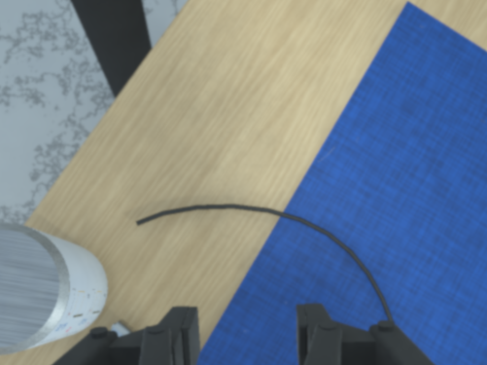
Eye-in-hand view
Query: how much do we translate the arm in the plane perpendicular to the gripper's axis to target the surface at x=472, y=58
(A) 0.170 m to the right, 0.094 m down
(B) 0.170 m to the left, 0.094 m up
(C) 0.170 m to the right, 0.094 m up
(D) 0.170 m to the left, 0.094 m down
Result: C
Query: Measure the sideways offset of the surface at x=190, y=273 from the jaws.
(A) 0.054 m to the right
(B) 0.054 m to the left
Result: B
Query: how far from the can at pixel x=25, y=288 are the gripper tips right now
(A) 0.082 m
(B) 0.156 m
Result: B
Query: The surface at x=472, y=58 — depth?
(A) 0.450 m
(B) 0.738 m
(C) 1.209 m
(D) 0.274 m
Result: A
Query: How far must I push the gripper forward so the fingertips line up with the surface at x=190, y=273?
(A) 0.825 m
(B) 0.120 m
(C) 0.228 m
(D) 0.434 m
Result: C
